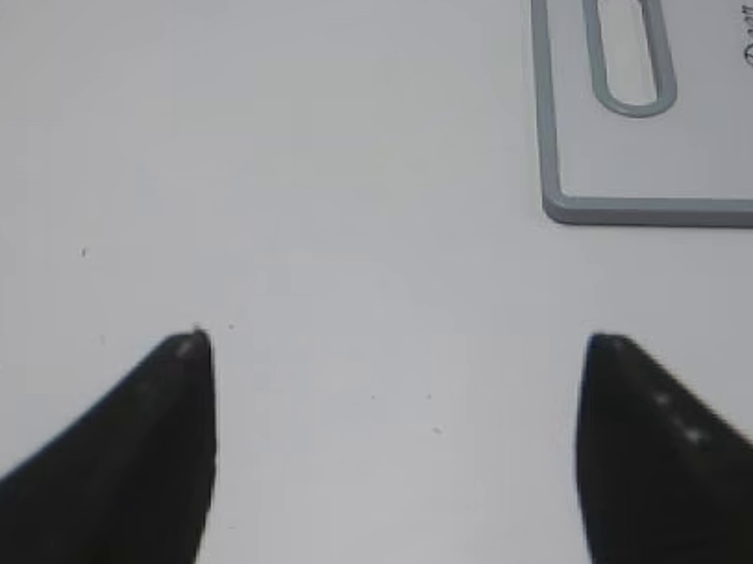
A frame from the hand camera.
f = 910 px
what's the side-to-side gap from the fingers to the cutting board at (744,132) Centering the tool tip on the cutting board at (744,132) calls for a sideways translation of 172 millimeters right.
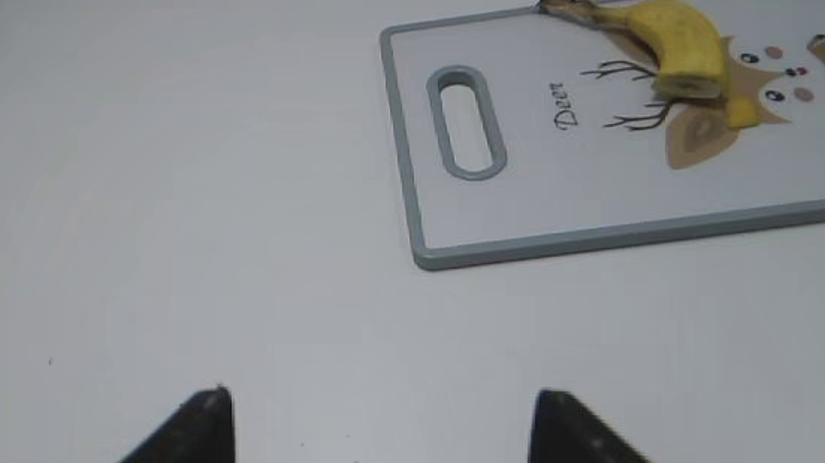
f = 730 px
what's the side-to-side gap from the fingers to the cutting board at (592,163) Centering the tool tip on the cutting board at (592,163) calls for a sideways translation of 137 millimeters right.
